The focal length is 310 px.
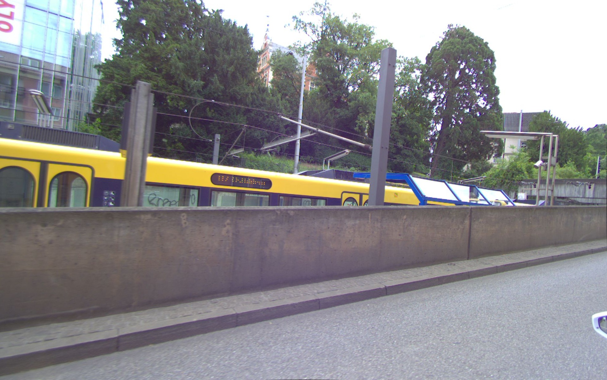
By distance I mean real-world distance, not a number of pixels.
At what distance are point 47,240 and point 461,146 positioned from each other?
42.2 metres

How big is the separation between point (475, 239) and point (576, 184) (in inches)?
816

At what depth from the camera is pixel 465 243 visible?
6.49m

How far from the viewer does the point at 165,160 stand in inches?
253

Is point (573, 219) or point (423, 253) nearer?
point (423, 253)

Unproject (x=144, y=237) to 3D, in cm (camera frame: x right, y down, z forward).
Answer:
(-176, 47, 339)

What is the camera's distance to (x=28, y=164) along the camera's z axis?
5.33 m

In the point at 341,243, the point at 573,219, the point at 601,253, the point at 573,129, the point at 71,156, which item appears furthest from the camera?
the point at 573,129

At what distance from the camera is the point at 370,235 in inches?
203

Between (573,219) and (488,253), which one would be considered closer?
(488,253)

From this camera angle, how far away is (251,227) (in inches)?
159

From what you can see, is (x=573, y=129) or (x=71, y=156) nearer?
(x=71, y=156)

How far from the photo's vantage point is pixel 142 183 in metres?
3.59

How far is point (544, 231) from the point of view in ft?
27.2

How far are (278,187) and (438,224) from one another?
3763 mm

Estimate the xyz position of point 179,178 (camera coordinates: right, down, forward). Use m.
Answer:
(-2.67, -0.27, 6.58)

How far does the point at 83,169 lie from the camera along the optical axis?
5.73 meters

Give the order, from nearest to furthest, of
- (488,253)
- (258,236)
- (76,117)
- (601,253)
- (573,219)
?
(258,236)
(488,253)
(601,253)
(573,219)
(76,117)

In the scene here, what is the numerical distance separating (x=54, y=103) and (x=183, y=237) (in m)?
22.4

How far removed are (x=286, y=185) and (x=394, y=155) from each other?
37504 millimetres

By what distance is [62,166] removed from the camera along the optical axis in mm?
5561

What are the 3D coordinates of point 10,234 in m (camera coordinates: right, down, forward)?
(-2.68, 0.36, 2.83)

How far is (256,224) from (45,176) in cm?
564
